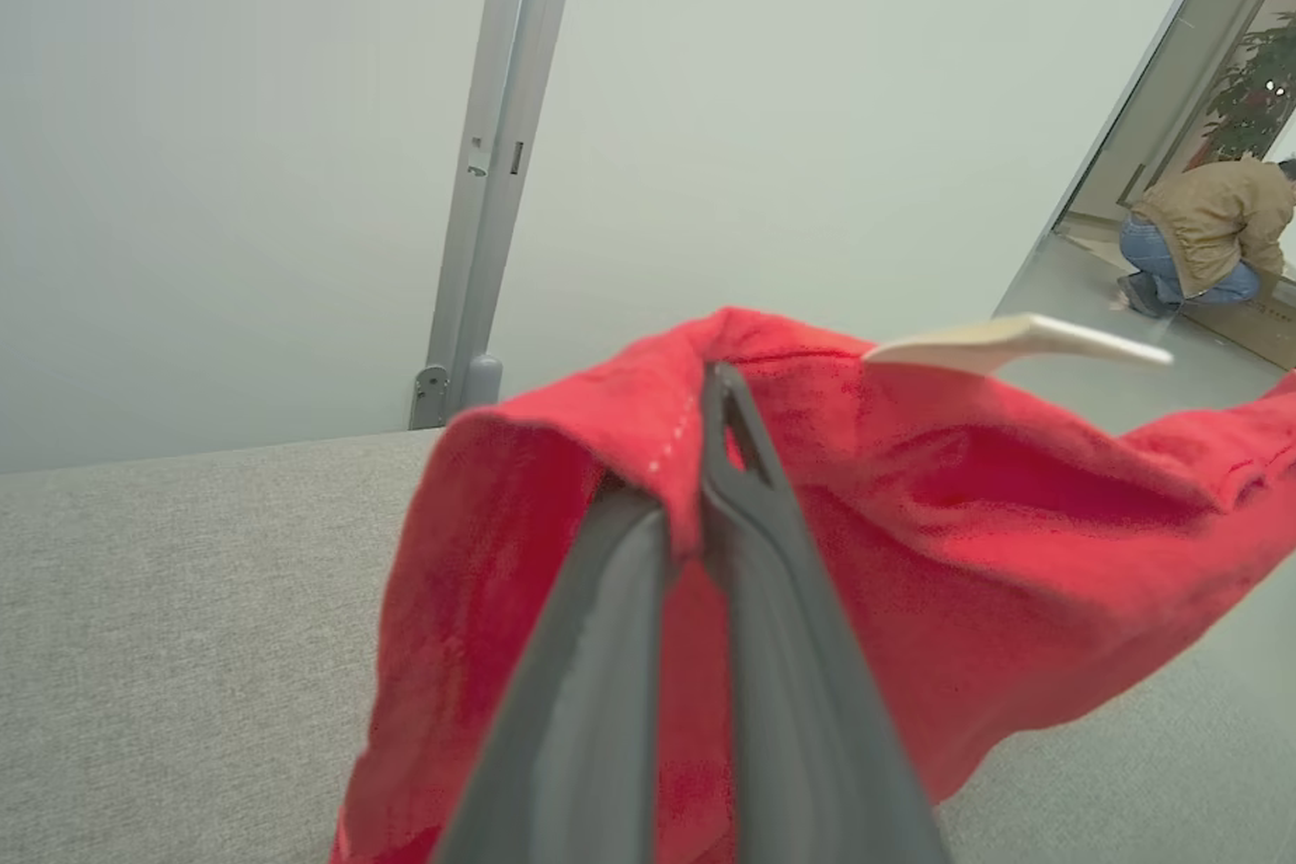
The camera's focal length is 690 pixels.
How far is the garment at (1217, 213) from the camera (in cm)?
269.4
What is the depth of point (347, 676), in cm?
30.1
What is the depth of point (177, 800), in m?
0.243
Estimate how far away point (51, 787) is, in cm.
23.2
